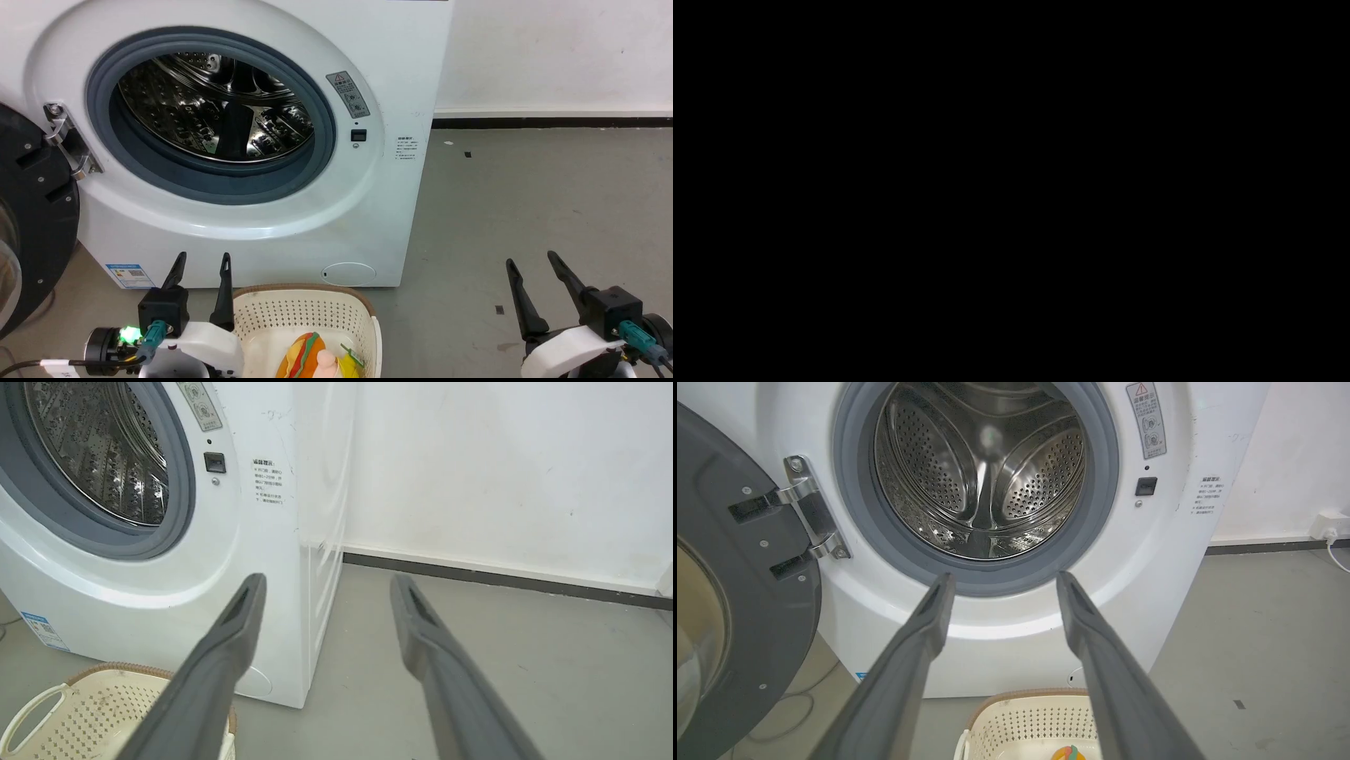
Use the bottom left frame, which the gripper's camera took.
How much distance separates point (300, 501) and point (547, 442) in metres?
0.669

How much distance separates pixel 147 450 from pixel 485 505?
788 millimetres

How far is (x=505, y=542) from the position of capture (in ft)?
2.845

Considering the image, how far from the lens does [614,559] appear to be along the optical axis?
850mm

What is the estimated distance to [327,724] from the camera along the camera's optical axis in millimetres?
602

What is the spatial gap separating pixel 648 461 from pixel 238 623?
3.243 ft

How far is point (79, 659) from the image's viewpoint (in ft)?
2.225

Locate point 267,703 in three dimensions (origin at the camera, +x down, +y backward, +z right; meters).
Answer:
(0.268, -0.624, -0.140)

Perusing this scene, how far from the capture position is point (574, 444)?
703 mm

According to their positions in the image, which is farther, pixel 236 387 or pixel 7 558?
pixel 7 558

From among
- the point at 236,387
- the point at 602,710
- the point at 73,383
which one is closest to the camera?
the point at 236,387

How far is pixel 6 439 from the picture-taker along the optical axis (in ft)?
1.340

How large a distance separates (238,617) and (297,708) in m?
0.563

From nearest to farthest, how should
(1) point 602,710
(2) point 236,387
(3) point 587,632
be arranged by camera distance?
(2) point 236,387 → (1) point 602,710 → (3) point 587,632

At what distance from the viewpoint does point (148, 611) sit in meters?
0.495

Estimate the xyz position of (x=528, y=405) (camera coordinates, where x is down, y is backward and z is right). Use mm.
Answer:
(-358, -673, 414)

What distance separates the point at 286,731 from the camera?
58.7 cm

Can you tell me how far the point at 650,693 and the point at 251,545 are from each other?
3.000ft

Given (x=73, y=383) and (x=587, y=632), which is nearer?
(x=73, y=383)

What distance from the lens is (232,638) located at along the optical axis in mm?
81

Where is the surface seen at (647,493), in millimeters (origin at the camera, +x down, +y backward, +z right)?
(-184, -740, 737)

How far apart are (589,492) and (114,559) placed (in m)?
1.017

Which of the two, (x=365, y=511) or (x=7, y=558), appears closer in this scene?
(x=7, y=558)
